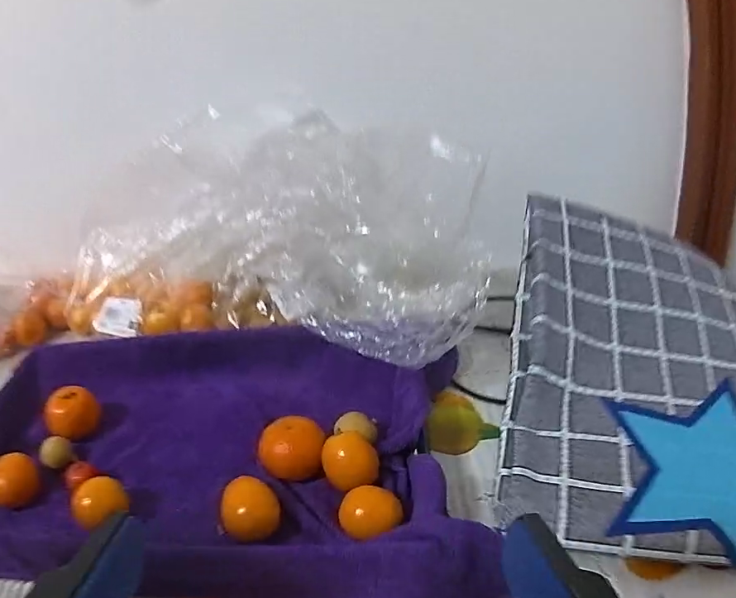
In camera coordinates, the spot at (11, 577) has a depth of 0.216 meters.
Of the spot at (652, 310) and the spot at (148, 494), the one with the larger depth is the spot at (652, 310).
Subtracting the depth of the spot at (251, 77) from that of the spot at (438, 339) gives -0.132 meters.
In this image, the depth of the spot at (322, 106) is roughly 0.501 meters.
